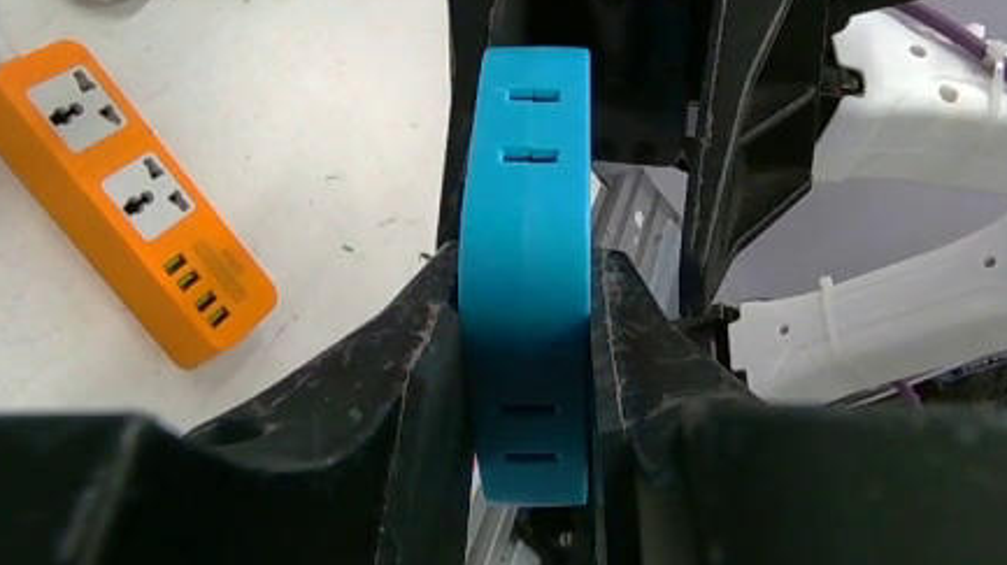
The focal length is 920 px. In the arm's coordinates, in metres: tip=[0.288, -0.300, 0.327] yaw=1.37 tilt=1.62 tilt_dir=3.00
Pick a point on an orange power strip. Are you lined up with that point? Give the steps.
Orange power strip: pixel (54, 115)
Where the gripper would land if lowered straight down: left of the picture
Offset right in the picture ≈ -0.030 m (measured in the arm's xy plane; from this camera angle, the point appears right of the landing spot)
Offset up in the picture ≈ 0.199 m
Picture right, in the arm's axes = (cos(yaw), sin(yaw)) = (cos(1.37), sin(1.37)) = (0.199, 0.980)
Picture up, in the arm's axes = (-sin(yaw), cos(yaw)) = (-0.980, 0.199)
Move = offset right × picture right + offset up × picture up = -0.030 × (0.199, 0.980) + 0.199 × (-0.980, 0.199) = (-0.201, 0.010) m
Goal = tip + move = (0.288, -0.300) + (-0.201, 0.010) = (0.087, -0.290) m
Length of the move = √((-0.201)² + 0.010²) = 0.201 m
Lined up (within 0.02 m)? 0.201 ≥ 0.02, so no
